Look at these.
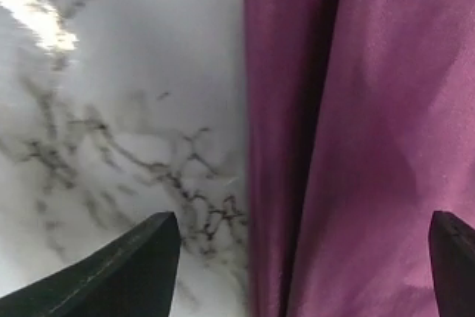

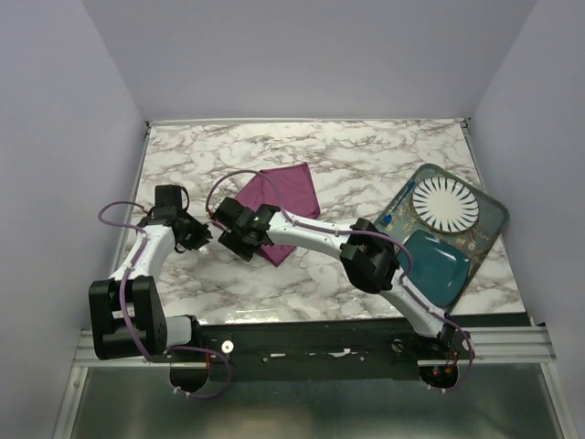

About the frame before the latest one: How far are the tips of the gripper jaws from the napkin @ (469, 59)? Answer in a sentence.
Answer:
The Euclidean distance from the gripper fingertips to the napkin @ (469, 59) is 6.2cm.
